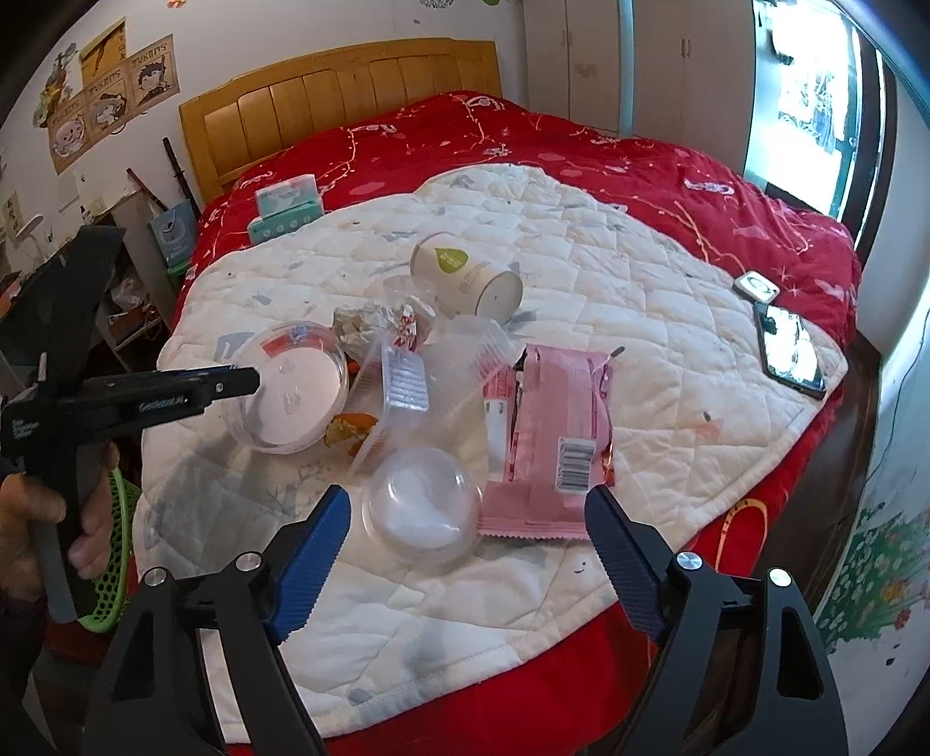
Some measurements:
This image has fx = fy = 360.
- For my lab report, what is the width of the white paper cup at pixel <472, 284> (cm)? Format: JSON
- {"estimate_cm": 5.8}
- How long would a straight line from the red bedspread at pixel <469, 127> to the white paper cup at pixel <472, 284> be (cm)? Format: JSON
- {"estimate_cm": 146.2}
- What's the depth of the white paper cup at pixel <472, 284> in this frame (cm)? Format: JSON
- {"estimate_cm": 26.6}
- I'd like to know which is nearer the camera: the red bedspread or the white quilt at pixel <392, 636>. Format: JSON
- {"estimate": "white quilt"}
